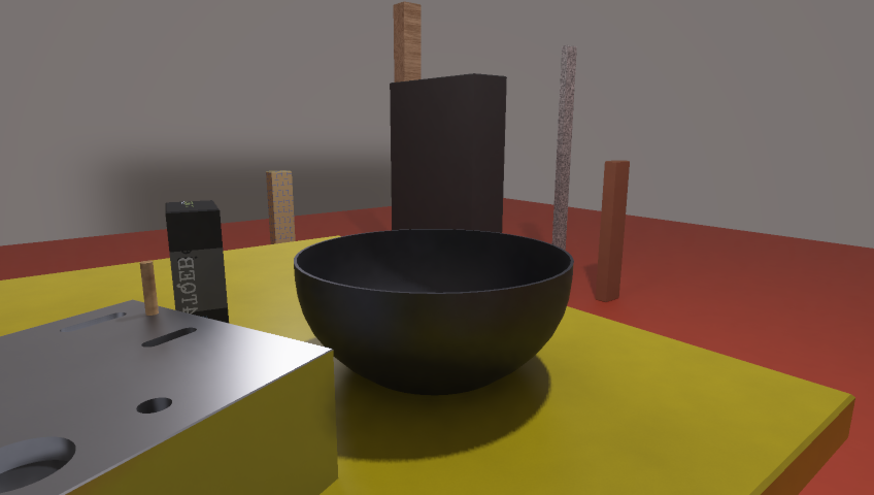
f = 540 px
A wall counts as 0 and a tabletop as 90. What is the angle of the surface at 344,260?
roughly 6 degrees
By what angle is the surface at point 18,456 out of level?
roughly 90 degrees
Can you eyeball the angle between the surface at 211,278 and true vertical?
roughly 0 degrees
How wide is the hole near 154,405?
roughly 1.1 centimetres
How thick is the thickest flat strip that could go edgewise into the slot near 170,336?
roughly 0.8 centimetres
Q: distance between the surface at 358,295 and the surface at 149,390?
roughly 10.3 centimetres
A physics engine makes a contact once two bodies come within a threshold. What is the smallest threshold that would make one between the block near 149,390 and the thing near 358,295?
roughly 4.2 centimetres
